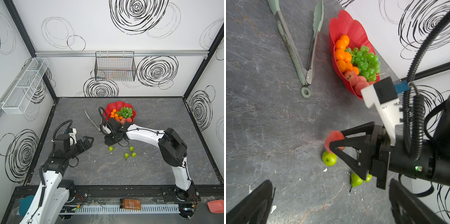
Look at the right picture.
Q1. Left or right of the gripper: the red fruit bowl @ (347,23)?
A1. Right, as far as I can tell.

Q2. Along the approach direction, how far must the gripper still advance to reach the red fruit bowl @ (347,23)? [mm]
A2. About 395 millimetres.

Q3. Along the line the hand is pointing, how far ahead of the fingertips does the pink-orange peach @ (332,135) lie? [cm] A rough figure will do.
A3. Around 14 centimetres forward.

